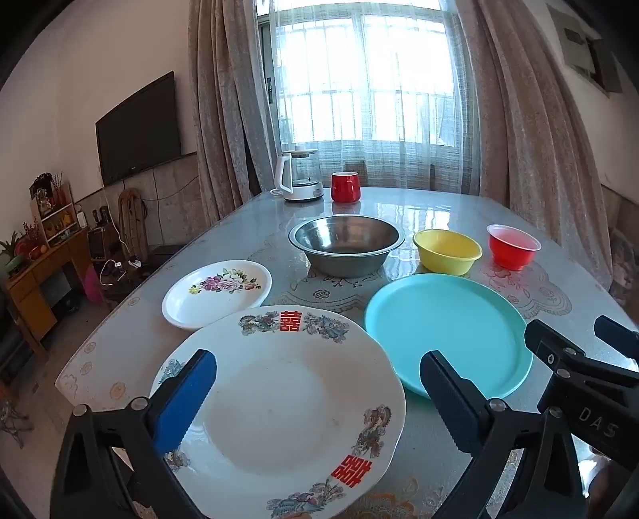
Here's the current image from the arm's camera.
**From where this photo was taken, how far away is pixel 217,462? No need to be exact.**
about 13 centimetres

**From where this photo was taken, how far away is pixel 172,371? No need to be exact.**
about 18 centimetres

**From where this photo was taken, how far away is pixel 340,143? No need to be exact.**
about 107 centimetres

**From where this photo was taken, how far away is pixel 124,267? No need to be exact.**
about 141 centimetres

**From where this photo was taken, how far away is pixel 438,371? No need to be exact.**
about 9 centimetres

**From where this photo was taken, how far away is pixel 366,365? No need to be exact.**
about 18 centimetres

